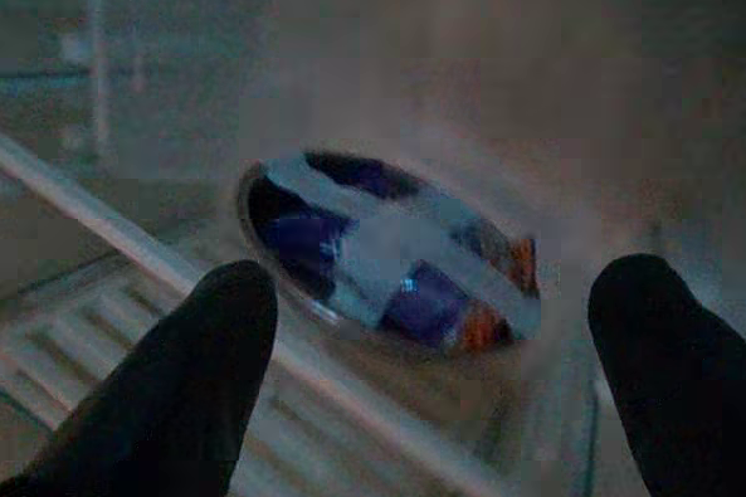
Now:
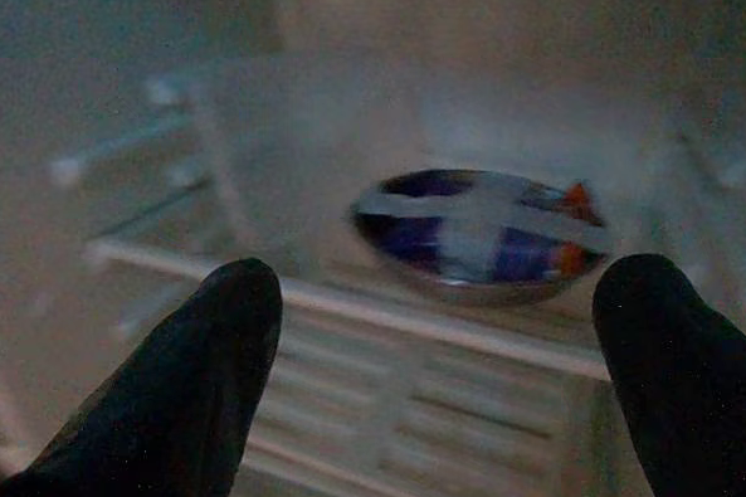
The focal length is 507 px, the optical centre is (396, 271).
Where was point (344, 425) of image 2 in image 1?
hidden
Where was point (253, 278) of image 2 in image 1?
on the gripper
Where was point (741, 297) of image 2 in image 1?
hidden
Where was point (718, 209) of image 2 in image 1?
hidden
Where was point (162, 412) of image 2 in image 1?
on the gripper
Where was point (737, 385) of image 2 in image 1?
on the gripper
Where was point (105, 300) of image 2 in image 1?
out of view
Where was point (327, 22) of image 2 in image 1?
out of view
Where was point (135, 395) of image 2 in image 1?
on the gripper
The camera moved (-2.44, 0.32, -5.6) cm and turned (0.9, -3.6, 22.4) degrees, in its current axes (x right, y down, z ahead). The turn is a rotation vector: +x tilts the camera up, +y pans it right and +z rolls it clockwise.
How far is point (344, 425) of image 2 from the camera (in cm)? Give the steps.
In image 1: hidden, so can't triangulate
Estimated depth ≈ 35.2 cm
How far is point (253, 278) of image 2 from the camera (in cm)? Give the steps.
In image 1: it moves with the camera, so can't triangulate
Estimated depth ≈ 9.4 cm
